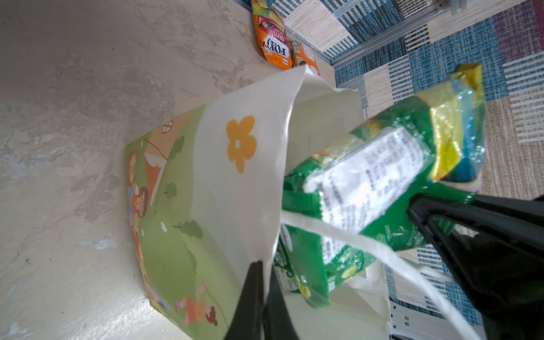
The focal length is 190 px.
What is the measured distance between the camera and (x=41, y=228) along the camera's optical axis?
0.685ft

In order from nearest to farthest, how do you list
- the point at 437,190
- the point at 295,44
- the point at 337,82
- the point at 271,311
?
the point at 271,311
the point at 437,190
the point at 295,44
the point at 337,82

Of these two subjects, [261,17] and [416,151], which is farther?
[261,17]

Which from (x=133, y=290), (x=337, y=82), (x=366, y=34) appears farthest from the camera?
(x=337, y=82)

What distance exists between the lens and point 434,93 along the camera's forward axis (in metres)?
0.108

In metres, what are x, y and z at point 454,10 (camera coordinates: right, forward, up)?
(0.561, 0.550, 0.416)

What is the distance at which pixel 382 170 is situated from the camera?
9.6 cm

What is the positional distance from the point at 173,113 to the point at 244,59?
23.0 centimetres

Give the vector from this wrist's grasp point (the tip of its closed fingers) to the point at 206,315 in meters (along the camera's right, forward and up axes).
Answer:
(-0.038, 0.040, -0.049)

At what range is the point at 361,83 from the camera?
2.550 feet

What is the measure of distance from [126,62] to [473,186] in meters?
0.405

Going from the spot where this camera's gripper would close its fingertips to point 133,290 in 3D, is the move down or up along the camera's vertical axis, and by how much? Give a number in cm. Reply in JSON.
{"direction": "down", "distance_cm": 10.9}

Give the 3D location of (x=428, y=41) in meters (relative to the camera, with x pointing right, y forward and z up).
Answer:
(0.550, 0.621, 0.376)

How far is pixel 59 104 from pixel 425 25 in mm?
954

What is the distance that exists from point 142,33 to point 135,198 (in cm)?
25.1

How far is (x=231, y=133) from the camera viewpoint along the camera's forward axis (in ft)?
0.350

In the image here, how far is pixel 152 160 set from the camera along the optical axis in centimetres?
18.5

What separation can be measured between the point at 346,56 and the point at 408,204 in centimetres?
83.2

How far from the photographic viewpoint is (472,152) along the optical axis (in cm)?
11.2

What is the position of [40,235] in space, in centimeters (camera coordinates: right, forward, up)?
(-24.3, 20.8, -7.4)

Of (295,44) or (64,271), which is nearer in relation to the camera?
(64,271)

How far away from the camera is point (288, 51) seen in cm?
53.8

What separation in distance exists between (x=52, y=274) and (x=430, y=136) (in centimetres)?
36.5

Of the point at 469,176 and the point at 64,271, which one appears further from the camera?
the point at 64,271

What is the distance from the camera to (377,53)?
0.731 metres

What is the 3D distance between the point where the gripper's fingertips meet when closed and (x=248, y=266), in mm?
7

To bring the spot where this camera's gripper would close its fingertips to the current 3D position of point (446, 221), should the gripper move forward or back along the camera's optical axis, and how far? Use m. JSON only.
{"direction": "forward", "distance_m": 0.033}
